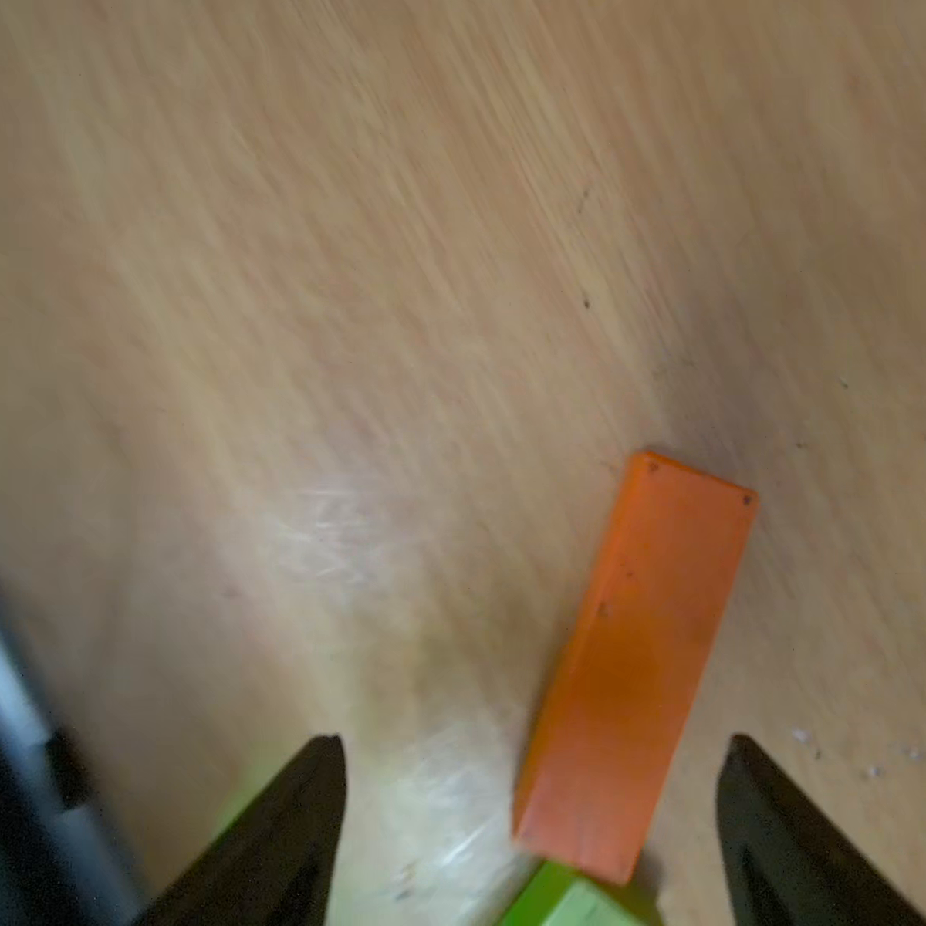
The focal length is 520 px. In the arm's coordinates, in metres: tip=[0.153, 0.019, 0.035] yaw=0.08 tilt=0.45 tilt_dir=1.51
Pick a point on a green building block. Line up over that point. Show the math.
Green building block: pixel (560, 898)
Where the gripper would land: (510, 685)
Offset right in the picture ≈ 0.011 m
Offset up in the picture ≈ -0.042 m
Picture right, in the arm's axes = (cos(yaw), sin(yaw)) = (cos(0.08), sin(0.08)) = (0.997, 0.080)
Picture up, in the arm's axes = (-sin(yaw), cos(yaw)) = (-0.080, 0.997)
Move = offset right * picture right + offset up * picture up = 0.011 * (0.997, 0.080) + (-0.042) * (-0.080, 0.997) = (0.014, -0.041) m
New position = tip + move = (0.153, 0.019) + (0.014, -0.041) = (0.167, -0.022) m
Length of the move = sqrt(0.014^2 + (-0.041)^2) = 0.043 m
Lined up to begin with (within 0.02 m)? 0.043 >= 0.02, so no
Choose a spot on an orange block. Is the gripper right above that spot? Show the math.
Orange block: pixel (622, 692)
Where the gripper would land: (510, 685)
Offset right in the picture ≈ 0.024 m
Offset up in the picture ≈ 0.003 m
Picture right, in the arm's axes = (cos(yaw), sin(yaw)) = (cos(0.08), sin(0.08)) = (0.997, 0.080)
Picture up, in the arm's axes = (-sin(yaw), cos(yaw)) = (-0.080, 0.997)
Move = offset right * picture right + offset up * picture up = 0.024 * (0.997, 0.080) + 0.003 * (-0.080, 0.997) = (0.024, 0.005) m
New position = tip + move = (0.153, 0.019) + (0.024, 0.005) = (0.177, 0.024) m
Length of the move = sqrt(0.024^2 + 0.005^2) = 0.025 m
Lined up (within 0.02 m)? 0.025 >= 0.02, so no
